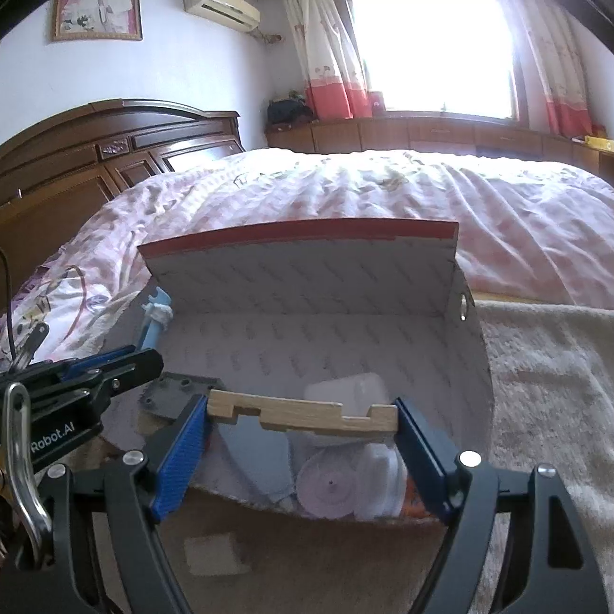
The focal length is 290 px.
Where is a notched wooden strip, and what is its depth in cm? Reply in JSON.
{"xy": [304, 413], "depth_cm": 10.6}
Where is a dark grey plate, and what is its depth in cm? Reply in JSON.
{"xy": [174, 392], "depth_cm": 20.4}
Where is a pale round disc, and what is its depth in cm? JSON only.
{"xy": [328, 487], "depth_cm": 14.6}
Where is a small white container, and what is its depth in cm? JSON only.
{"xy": [378, 477], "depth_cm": 10.7}
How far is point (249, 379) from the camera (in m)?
0.217
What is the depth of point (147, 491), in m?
0.063
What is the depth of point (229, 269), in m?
0.238
